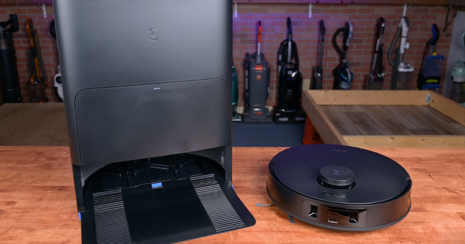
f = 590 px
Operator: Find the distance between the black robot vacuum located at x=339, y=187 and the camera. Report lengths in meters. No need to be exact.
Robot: 1.4
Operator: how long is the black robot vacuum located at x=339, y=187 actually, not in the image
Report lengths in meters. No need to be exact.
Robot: 0.3
